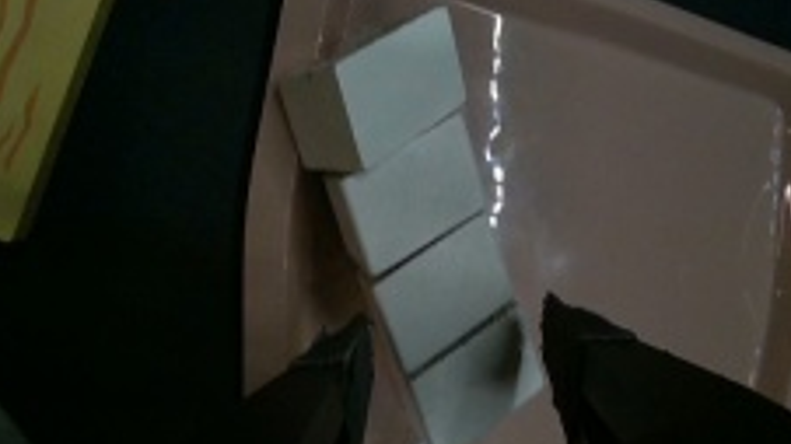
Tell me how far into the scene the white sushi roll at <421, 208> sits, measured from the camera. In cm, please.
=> Maybe 15.1 cm.
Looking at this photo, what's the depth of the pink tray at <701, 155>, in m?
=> Somewhere near 0.221 m.
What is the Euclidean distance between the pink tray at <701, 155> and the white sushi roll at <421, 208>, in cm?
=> 13.4 cm or so.
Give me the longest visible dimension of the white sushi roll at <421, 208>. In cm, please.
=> Roughly 3.9 cm at its longest.
